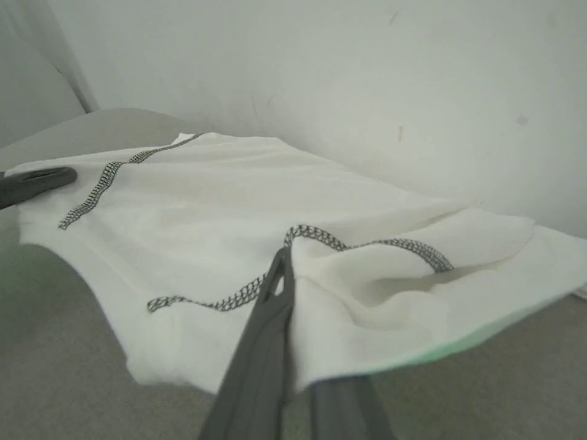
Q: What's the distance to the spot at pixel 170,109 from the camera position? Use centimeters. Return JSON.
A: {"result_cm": 72.0}
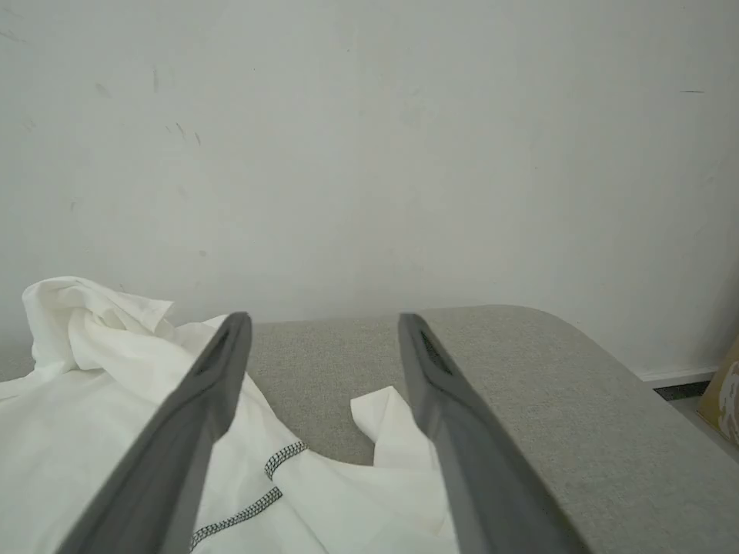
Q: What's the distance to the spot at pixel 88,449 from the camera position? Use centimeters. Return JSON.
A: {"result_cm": 24.0}
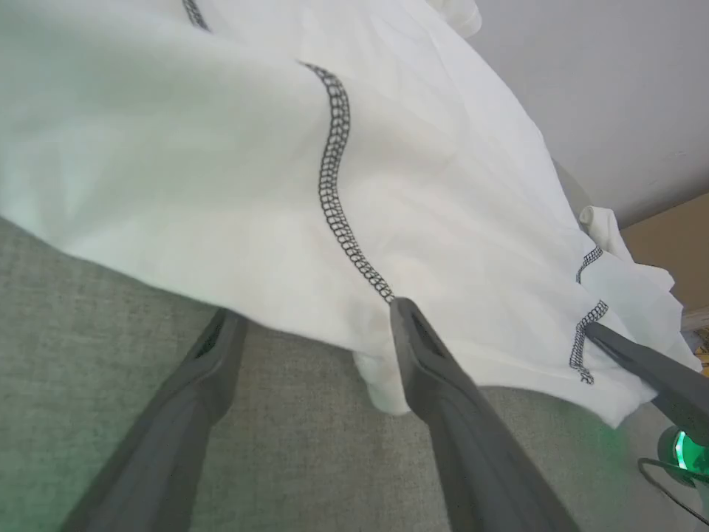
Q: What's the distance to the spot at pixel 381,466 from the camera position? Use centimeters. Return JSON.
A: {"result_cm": 12.4}
